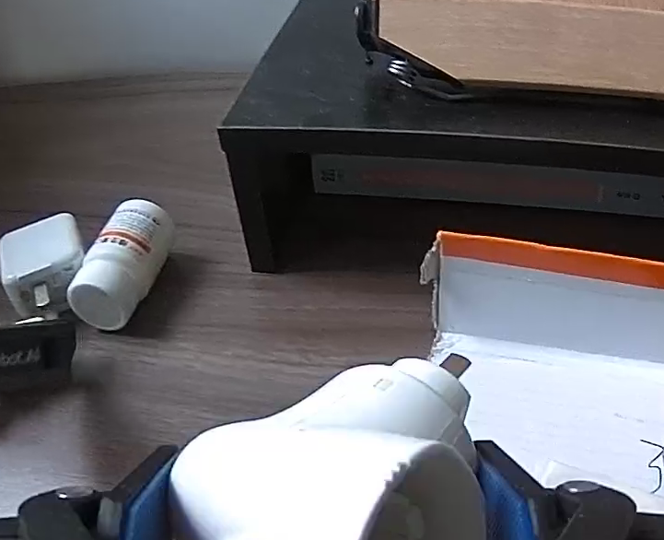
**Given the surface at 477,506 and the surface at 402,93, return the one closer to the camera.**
The surface at 477,506

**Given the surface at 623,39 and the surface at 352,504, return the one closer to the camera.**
The surface at 352,504

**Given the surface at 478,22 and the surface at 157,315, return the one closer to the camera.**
The surface at 478,22

